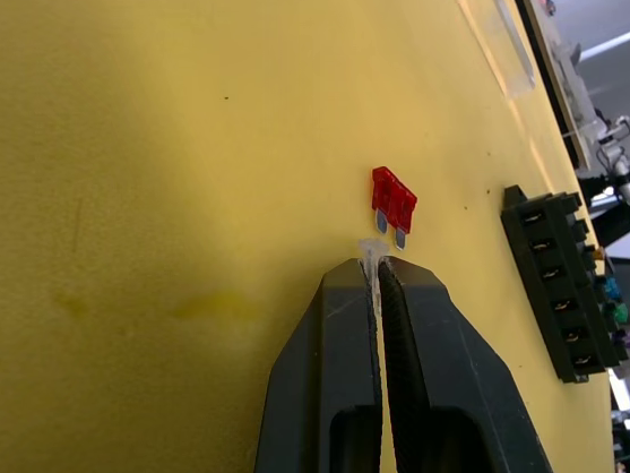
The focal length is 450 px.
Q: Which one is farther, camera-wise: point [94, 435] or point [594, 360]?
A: point [594, 360]
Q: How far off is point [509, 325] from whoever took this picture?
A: 0.186 meters
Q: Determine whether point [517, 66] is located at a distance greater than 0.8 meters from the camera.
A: no
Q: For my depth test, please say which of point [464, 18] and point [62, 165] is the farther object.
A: point [464, 18]
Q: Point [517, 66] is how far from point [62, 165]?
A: 0.329 meters
